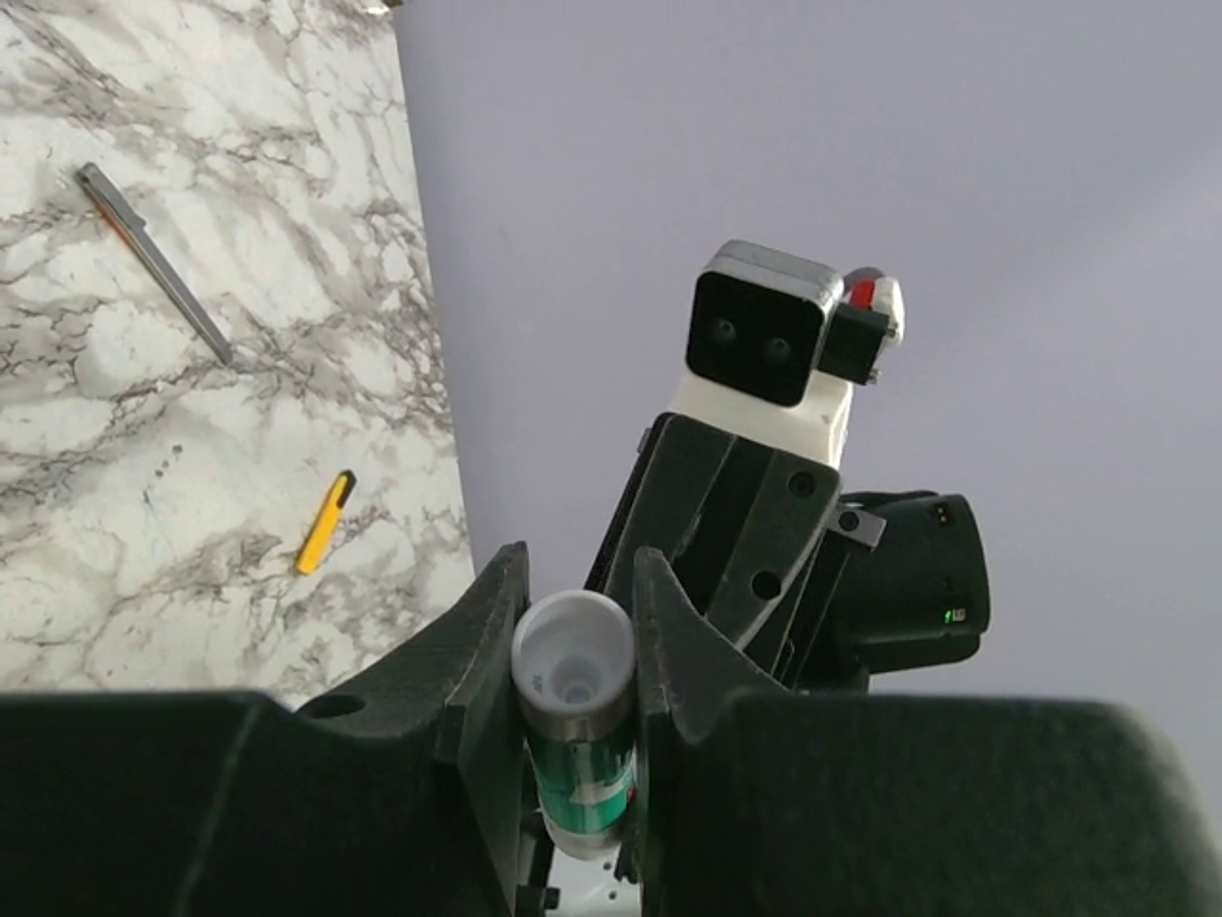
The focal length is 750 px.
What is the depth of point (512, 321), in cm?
79.4
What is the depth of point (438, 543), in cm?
72.5
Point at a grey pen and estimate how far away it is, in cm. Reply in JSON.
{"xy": [117, 211], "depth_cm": 39.4}
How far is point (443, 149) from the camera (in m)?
0.798
